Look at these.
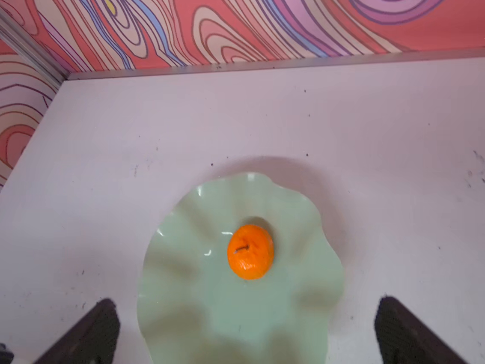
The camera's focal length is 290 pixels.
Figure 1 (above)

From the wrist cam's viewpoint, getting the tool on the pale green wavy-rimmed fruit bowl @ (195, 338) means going down.
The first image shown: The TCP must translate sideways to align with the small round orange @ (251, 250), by 0.010m right.
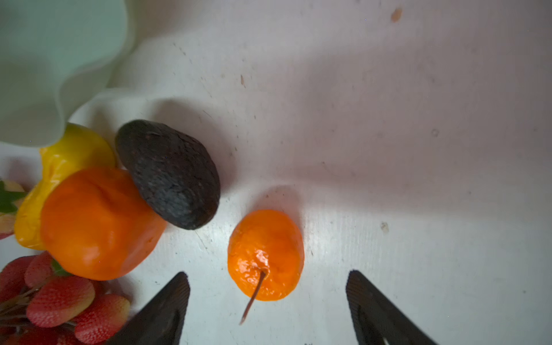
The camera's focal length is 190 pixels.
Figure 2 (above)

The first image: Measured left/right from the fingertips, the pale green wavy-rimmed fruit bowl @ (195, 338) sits 0.054m left.
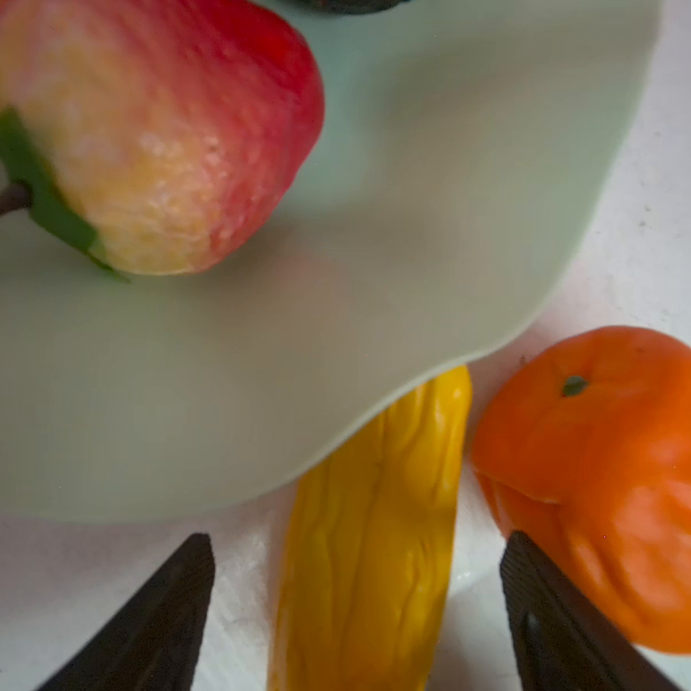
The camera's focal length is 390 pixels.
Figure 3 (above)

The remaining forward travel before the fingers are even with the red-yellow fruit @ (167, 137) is 0.019m.
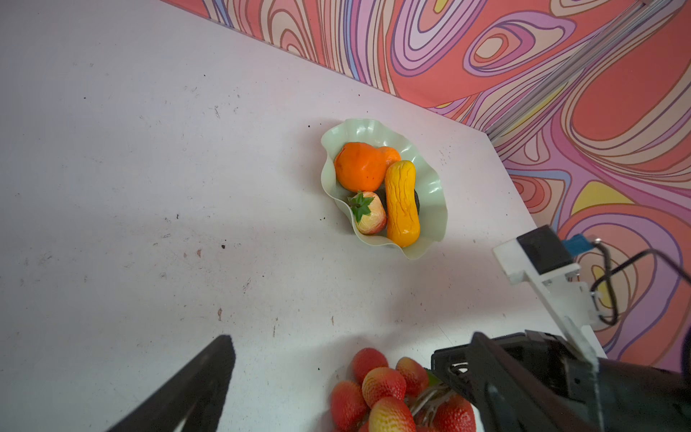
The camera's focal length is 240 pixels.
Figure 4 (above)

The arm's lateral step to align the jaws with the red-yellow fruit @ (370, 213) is 0.035m right.
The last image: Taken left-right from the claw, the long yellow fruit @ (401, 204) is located 0.080m right.
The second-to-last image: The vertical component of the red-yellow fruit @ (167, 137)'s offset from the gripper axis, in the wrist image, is 0.087m up.
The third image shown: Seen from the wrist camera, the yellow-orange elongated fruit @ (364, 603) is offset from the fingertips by 0.004m right.
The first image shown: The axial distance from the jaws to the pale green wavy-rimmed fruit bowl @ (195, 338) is 0.144m.
